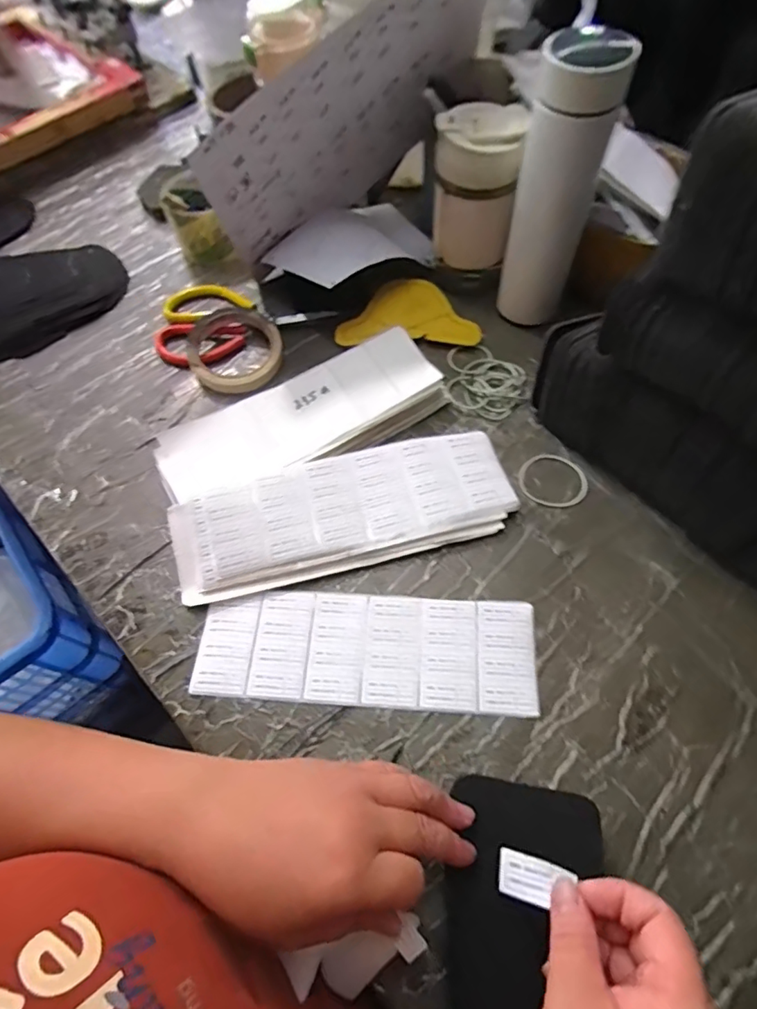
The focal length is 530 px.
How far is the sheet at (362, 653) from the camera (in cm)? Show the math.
Opposite edges: (199, 644), (534, 662)
Real size ~ 25.7 cm
Size in the image = sqrt((534 - 199)**2 + (662 - 644)**2) = 335 px
Distance = focal length * real size / size in the image = 530 * 25.7 / 335 = 40.7 cm
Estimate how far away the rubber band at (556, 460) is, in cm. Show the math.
Opposite edges: (517, 481), (588, 481)
Real size ~ 6.2 cm
Size in the image = 588 - 517 = 71 px
Distance = focal length * real size / size in the image = 530 * 6.2 / 71 = 46.3 cm
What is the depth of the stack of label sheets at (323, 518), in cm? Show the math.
Opposite edges: (175, 553), (506, 474)
Real size ~ 28.8 cm
Size in the image = sqrt((506 - 175)**2 + (553 - 474)**2) = 340 px
Distance = focal length * real size / size in the image = 530 * 28.8 / 340 = 44.9 cm
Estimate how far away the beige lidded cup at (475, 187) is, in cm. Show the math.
Opposite edges: (481, 102), (478, 272)
Real size ~ 16.6 cm
Size in the image = sqrt((481 - 478)**2 + (272 - 102)**2) = 170 px
Distance = focal length * real size / size in the image = 530 * 16.6 / 170 = 51.8 cm
